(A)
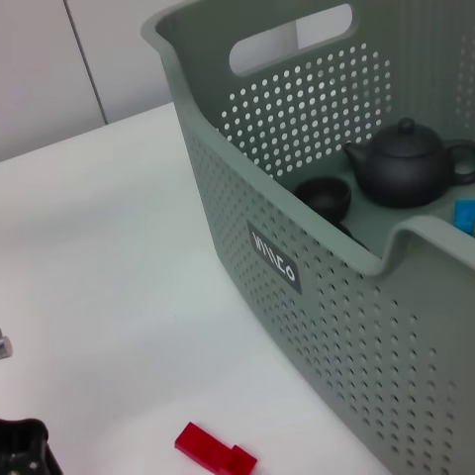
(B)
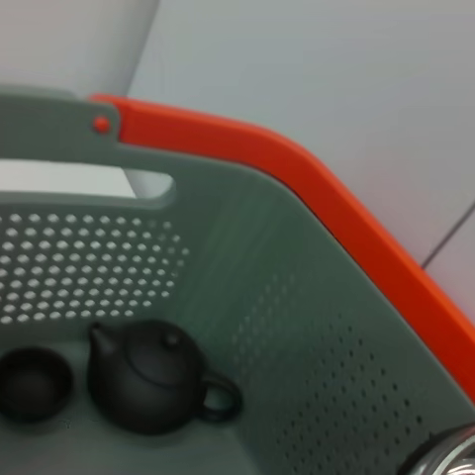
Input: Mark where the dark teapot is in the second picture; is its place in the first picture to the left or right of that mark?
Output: right
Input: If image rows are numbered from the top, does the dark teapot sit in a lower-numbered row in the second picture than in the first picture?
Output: no
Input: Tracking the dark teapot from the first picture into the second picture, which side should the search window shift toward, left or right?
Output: left
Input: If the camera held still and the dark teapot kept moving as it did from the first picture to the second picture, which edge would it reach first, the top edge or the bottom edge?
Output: the bottom edge
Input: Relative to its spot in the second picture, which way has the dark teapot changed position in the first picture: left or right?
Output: right
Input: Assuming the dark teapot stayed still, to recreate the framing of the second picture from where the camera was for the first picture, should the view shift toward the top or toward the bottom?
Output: toward the top
